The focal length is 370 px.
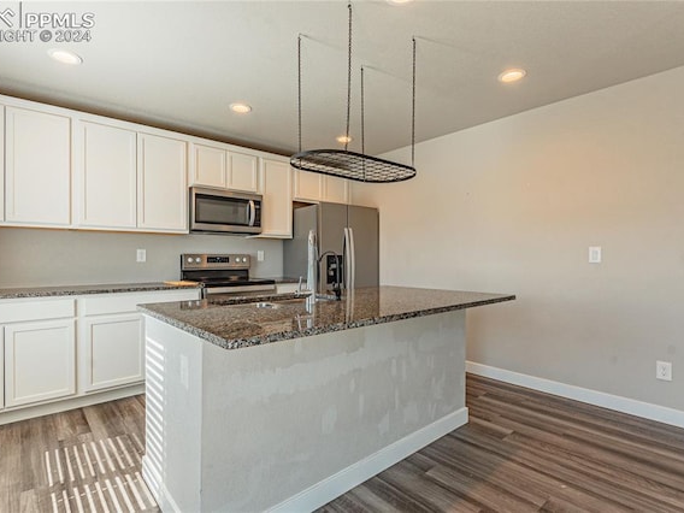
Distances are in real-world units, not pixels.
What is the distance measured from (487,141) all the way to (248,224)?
8.29ft

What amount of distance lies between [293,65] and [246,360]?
6.52 ft

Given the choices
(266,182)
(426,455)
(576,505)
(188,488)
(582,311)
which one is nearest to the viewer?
(188,488)

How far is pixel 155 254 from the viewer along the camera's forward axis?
365 cm

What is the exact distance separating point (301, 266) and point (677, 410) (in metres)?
3.37

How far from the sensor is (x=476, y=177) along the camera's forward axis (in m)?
3.80

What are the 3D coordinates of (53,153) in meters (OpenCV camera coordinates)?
(-2.23, -0.80, 2.81)

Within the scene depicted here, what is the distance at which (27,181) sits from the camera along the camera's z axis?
2.70 metres

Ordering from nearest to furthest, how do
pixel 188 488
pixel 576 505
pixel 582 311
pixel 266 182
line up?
pixel 188 488, pixel 576 505, pixel 582 311, pixel 266 182

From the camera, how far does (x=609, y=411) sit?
2918 mm

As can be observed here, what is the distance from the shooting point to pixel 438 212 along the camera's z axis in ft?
13.6

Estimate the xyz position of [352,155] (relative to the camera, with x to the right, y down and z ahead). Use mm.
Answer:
(56, -580, 2158)

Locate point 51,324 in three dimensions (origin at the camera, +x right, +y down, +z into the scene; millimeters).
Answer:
(-2102, 491, 2624)

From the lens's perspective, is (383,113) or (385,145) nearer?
(383,113)

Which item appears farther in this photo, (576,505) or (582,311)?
(582,311)

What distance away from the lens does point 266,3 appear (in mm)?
1891

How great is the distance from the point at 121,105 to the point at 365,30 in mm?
2177

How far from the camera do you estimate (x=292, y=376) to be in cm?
168

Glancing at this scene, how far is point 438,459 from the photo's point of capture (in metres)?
2.18

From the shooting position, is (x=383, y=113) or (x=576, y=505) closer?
(x=576, y=505)

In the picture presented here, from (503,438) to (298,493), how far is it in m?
1.44

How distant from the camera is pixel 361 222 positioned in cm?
459

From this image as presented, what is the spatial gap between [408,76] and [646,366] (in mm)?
2721
